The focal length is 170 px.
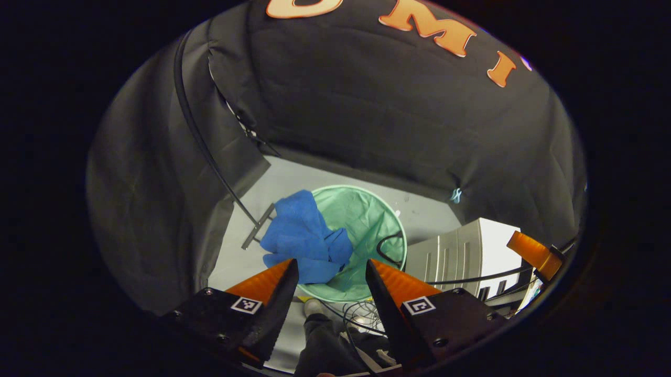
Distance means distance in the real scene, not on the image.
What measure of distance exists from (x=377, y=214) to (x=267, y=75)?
0.737 metres

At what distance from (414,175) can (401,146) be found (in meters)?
0.256

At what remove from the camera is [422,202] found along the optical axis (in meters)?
1.163

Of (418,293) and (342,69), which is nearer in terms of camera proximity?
(418,293)

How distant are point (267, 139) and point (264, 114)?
0.189 meters

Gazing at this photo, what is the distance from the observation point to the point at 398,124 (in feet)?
1.976

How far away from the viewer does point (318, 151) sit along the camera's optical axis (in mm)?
883

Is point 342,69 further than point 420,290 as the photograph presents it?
Yes

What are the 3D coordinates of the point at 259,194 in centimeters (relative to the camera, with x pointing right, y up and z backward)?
(-44.2, -2.0, -91.3)

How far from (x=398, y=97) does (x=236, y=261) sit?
1087mm

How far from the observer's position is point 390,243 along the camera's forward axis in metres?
0.506

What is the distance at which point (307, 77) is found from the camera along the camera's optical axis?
46.3 centimetres

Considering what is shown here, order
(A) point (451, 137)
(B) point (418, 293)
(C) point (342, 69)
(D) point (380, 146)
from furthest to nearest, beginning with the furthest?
(D) point (380, 146) → (A) point (451, 137) → (C) point (342, 69) → (B) point (418, 293)

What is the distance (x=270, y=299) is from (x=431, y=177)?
3.267 ft

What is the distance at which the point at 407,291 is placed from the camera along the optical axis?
0.276 ft

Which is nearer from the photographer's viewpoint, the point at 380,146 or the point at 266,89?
the point at 266,89

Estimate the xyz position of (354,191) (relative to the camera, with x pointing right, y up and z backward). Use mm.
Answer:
(65, -2, -567)

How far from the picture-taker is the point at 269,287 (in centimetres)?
9.2

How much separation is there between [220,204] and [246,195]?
0.171 m

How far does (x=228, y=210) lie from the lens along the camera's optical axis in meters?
0.792

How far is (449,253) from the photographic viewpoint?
1.746ft

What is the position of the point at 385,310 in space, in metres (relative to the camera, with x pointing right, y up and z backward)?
(0.032, -0.086, -0.078)

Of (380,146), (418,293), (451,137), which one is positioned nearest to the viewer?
(418,293)
